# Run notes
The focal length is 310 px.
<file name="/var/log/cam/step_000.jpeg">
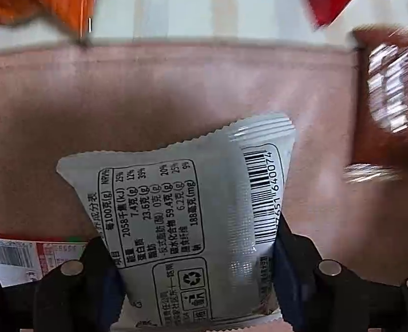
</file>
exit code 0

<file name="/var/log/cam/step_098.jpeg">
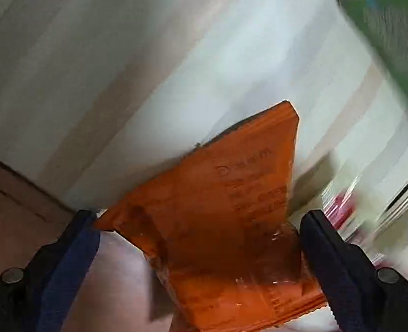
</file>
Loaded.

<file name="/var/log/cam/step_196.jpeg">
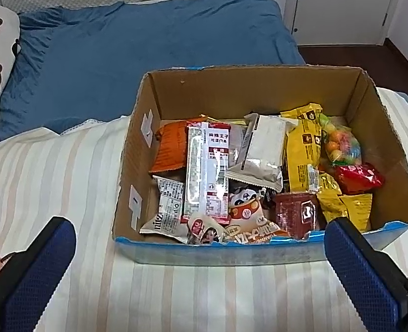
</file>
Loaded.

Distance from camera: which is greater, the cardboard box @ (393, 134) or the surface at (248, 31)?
the surface at (248, 31)
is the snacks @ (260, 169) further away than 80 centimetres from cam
nope
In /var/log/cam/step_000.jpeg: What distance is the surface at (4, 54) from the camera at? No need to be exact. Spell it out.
twelve centimetres
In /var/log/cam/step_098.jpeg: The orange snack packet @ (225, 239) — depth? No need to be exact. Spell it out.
eleven centimetres
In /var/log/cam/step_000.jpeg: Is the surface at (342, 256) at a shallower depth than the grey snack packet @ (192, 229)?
nope
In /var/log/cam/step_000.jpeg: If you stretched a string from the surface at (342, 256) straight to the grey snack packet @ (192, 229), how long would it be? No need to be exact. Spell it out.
eleven centimetres
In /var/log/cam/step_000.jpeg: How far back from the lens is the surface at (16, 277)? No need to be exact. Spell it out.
fourteen centimetres
